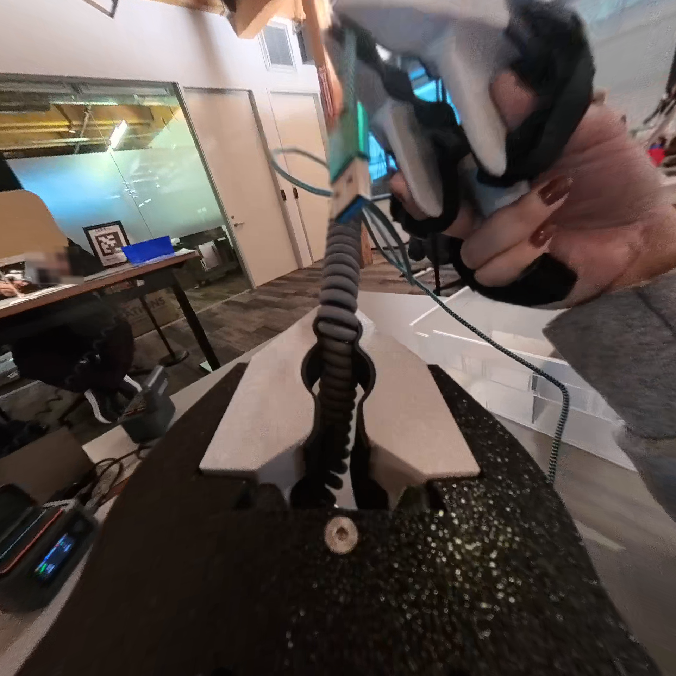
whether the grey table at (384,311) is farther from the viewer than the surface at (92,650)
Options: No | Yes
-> Yes
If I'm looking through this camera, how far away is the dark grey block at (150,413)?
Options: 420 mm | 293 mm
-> 420 mm
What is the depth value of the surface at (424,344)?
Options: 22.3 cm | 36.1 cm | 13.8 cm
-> 36.1 cm
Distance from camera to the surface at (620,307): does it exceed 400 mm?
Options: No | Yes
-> No
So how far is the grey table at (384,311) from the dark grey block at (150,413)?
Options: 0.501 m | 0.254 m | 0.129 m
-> 0.501 m
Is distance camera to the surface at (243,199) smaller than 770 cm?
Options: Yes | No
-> Yes
